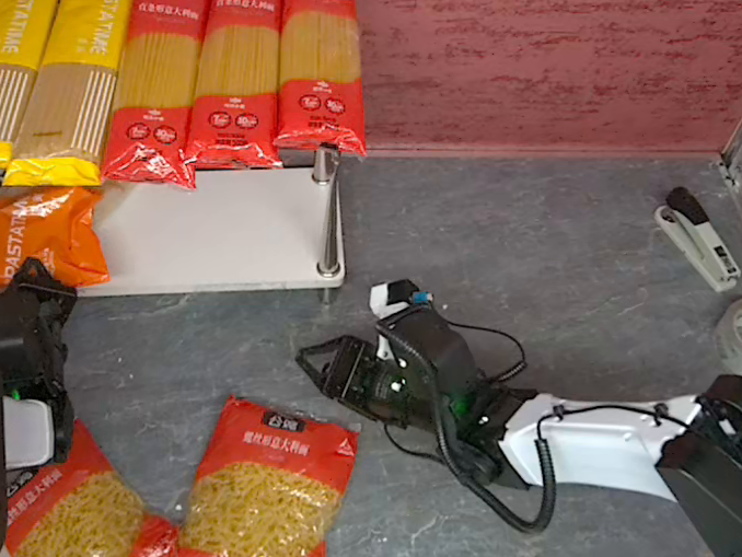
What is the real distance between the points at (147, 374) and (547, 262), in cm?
56.7
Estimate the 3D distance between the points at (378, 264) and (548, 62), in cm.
37.6
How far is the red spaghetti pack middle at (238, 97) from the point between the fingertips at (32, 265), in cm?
36.8
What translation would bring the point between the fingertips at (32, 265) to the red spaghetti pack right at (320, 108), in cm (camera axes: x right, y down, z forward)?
34.5, -15.8, -19.1
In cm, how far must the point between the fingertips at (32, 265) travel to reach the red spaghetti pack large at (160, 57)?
31.9
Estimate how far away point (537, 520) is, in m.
0.612
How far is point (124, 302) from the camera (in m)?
1.058
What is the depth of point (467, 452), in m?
0.694
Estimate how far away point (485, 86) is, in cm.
115.6
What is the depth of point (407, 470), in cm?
91.9
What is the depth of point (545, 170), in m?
1.226
